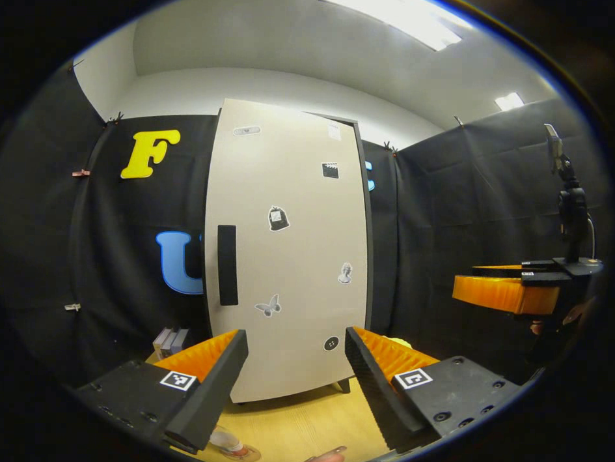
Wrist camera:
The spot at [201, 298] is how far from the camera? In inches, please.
Depth: 29.6 in.
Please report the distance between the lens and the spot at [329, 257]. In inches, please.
It's roughly 18.3 in from the lens.
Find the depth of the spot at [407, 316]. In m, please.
Somewhere near 1.115 m.
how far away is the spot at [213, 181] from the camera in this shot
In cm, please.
About 40.6 cm from the camera.
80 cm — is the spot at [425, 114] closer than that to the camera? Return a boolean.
False
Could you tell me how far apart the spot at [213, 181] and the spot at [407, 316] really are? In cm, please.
132.2 cm or so.
